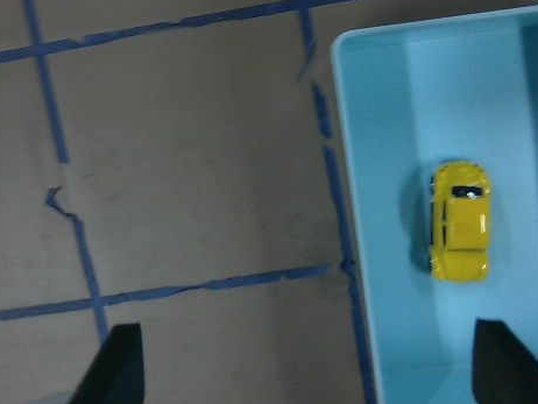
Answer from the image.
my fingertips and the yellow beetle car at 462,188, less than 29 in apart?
Yes.

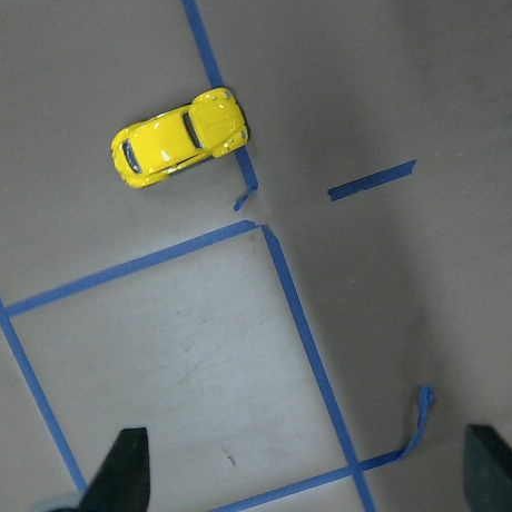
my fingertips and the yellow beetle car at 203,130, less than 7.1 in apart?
No.

